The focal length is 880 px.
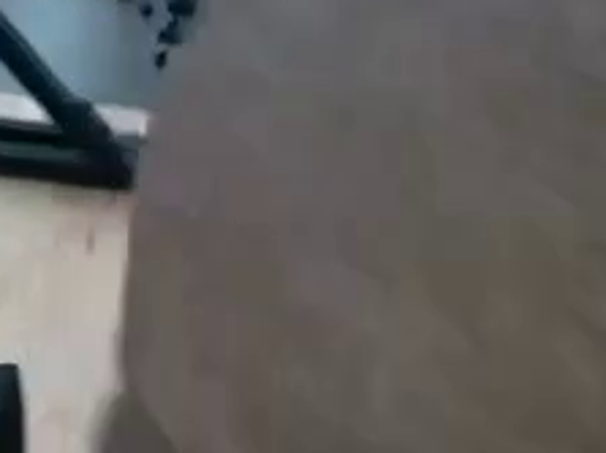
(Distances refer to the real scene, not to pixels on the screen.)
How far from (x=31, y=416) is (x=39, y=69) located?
30.0 centimetres

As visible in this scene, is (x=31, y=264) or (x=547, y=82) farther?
(x=31, y=264)

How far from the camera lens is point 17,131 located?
2.202 ft

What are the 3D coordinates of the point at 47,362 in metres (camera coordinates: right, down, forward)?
(-0.134, 0.071, 0.446)

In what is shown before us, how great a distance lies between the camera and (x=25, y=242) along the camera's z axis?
55.4 centimetres

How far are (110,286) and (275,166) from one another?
0.466 meters

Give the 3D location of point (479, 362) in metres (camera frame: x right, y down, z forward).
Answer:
(0.012, 0.010, 0.066)

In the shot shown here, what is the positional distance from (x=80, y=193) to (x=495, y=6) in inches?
23.14

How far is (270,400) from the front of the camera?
7.3 cm

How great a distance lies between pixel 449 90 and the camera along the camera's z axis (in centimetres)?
7.0

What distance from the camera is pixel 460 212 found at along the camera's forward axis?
68mm

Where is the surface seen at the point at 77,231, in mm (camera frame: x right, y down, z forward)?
(-152, 3, 578)

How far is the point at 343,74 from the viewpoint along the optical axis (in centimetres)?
7.4

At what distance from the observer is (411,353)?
0.068 meters

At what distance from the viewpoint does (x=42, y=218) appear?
589 millimetres

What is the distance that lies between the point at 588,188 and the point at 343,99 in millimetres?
20

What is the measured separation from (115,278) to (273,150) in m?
0.475

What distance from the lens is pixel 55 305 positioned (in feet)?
1.624

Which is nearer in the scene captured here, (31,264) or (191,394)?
(191,394)
